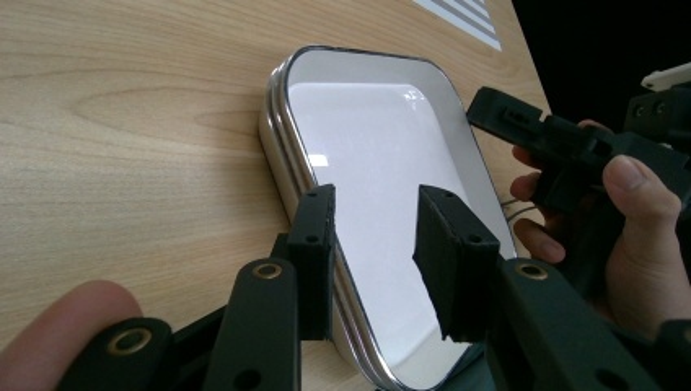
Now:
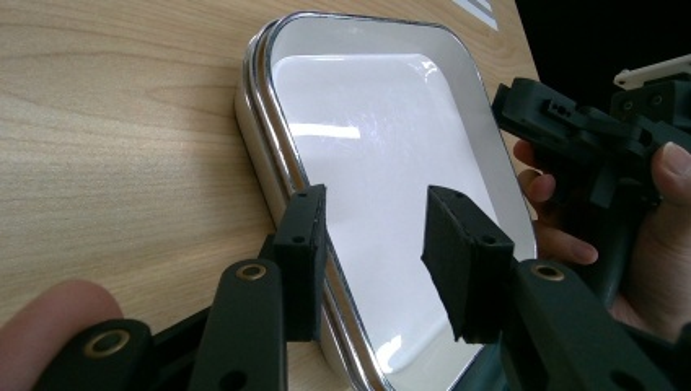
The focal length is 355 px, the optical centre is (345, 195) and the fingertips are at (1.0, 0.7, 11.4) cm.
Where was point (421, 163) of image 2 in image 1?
[410, 176]
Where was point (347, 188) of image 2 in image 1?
[351, 199]
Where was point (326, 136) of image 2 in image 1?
[333, 154]
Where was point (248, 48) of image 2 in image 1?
[271, 78]
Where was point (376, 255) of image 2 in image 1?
[375, 256]
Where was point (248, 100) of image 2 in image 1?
[270, 121]
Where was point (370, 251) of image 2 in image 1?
[371, 252]
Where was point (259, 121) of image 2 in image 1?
[280, 138]
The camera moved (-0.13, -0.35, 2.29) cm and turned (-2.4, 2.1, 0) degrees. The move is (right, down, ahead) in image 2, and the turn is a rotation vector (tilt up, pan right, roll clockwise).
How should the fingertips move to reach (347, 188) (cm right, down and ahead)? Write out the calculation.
Same point in image 1: (351, 199)
Lens distortion: small
Corrected for the turn = (351, 199) rotated by (2.4, -2.1, 0) degrees = (338, 184)
Shift in x = 338 − 347 = -9 px, too small to triangulate
Depth ≈ 15.4 cm
Right of the camera = (x − centre x) × depth / focal length = (347 − 345) × 15.4 / 355 = 0.1 cm
Down from the camera = (y − centre y) × depth / focal length = (188 − 195) × 15.4 / 355 = -0.3 cm
From the fingertips = (right, down, depth) − fingertips = (0.1, -0.3, 15.4) − (1.0, 0.7, 11.4) = (-0.9, -1.0, 4.0) cm
If I closed now, would that point be between the fingertips? no
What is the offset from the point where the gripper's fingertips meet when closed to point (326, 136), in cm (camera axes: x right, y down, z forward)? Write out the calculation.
Same point in image 1: (333, 154)
Lens distortion: small
Corrected for the turn = (333, 154) rotated by (2.4, -2.1, 0) degrees = (320, 139)
Shift in x = 320 − 326 = -6 px, too small to triangulate
Depth ≈ 15.0 cm
Right of the camera = (x − centre x) × depth / focal length = (326 − 345) × 15.0 / 355 = -0.8 cm
Down from the camera = (y − centre y) × depth / focal length = (136 − 195) × 15.0 / 355 = -2.5 cm
From the fingertips = (right, down, depth) − fingertips = (-0.8, -2.5, 15.0) − (1.0, 0.7, 11.4) = (-1.8, -3.2, 3.6) cm
If I closed now, would that point be between the fingertips? no
